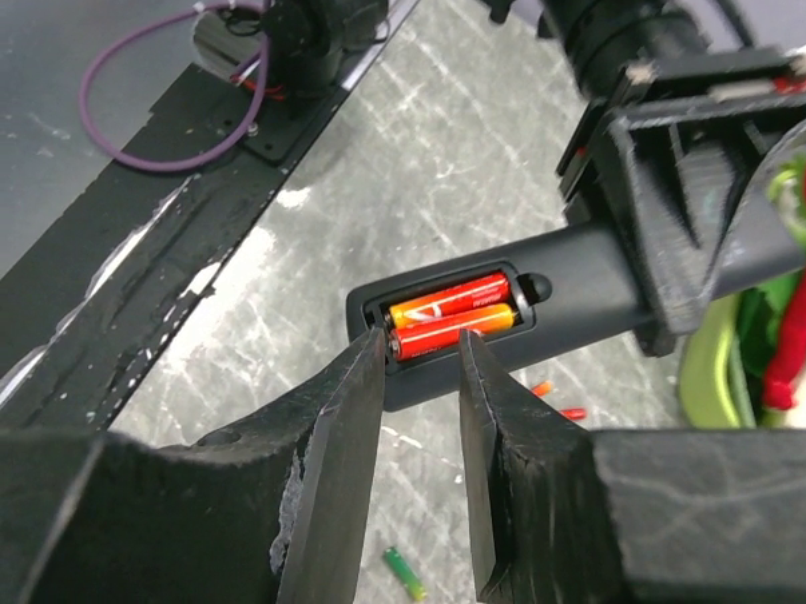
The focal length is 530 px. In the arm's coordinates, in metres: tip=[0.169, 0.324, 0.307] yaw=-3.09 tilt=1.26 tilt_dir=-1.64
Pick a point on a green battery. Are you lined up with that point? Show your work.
Green battery: at (393, 557)
Going straight down, the gripper lands at: (396, 361)
Offset right in the picture ≈ 0.075 m
Offset up in the picture ≈ -0.093 m
Picture right, in the arm's axes = (cos(yaw), sin(yaw)) = (cos(-3.09), sin(-3.09)) = (-0.999, -0.052)
Picture up, in the arm's axes = (-sin(yaw), cos(yaw)) = (0.052, -0.999)
Move = offset right * picture right + offset up * picture up = 0.075 * (-0.999, -0.052) + (-0.093) * (0.052, -0.999) = (-0.080, 0.089) m
Target = tip + move = (0.169, 0.324) + (-0.080, 0.089) = (0.089, 0.413) m
Length of the move = sqrt((-0.080)^2 + 0.089^2) = 0.120 m
Lined up (within 0.02 m)? 0.120 >= 0.02, so no
